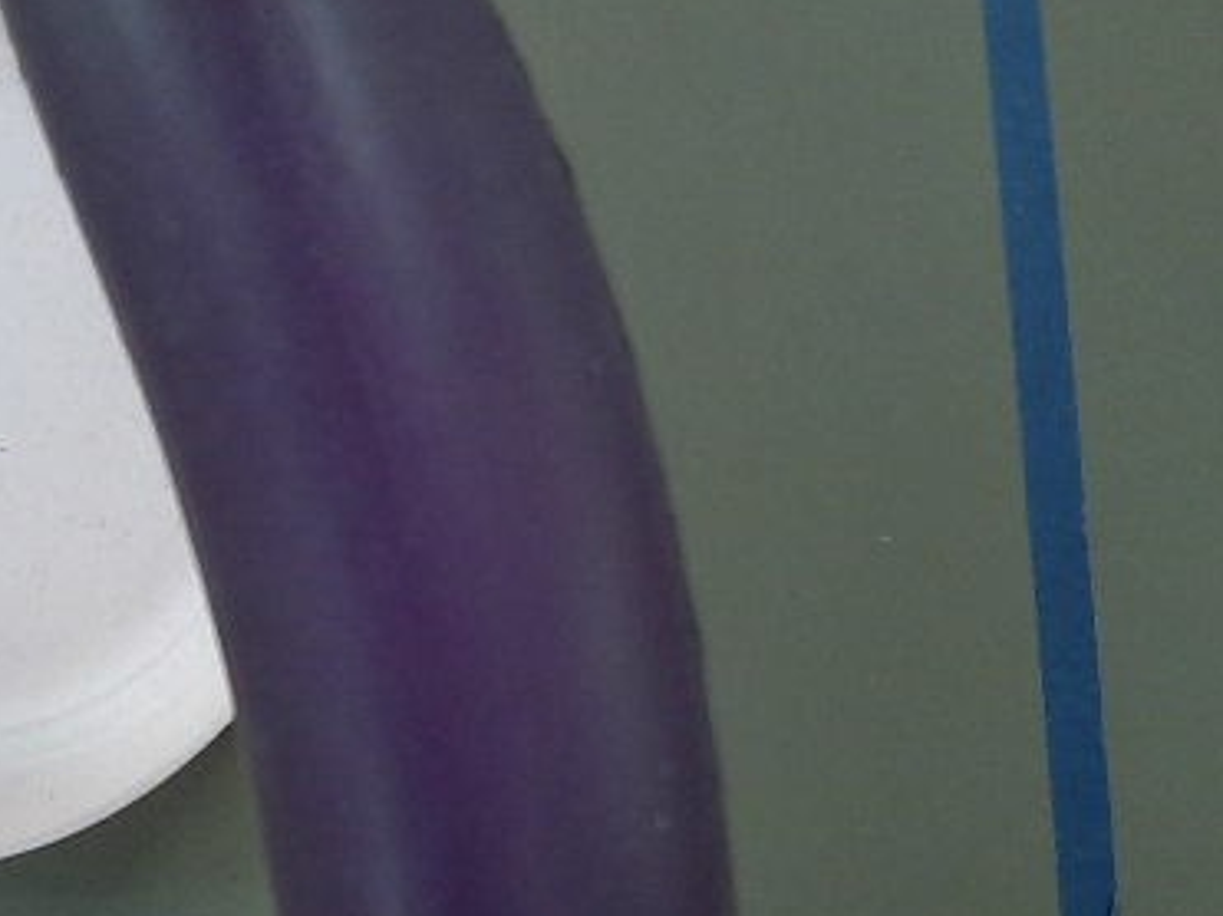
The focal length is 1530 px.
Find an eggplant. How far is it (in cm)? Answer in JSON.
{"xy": [304, 149], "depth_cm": 10.5}
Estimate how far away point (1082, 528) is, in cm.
28.6
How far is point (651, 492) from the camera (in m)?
0.117
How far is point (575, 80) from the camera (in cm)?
30.7
